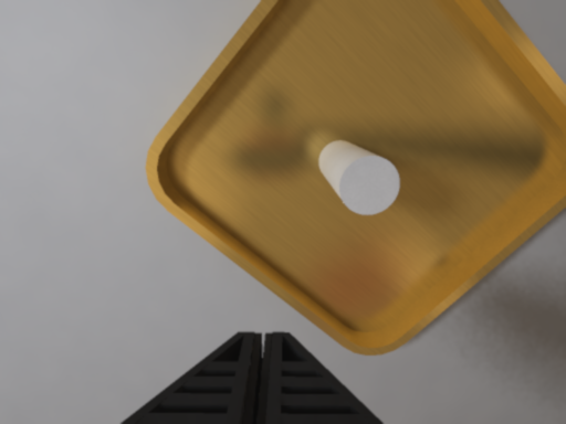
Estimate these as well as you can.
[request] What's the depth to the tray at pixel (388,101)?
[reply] 0.208 meters
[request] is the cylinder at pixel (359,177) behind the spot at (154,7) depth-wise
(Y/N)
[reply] N
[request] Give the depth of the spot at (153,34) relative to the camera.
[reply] 0.197 meters
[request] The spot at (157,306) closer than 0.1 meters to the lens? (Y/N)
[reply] N
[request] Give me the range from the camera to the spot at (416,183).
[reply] 0.224 meters
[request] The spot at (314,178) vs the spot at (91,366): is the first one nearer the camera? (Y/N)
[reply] Y
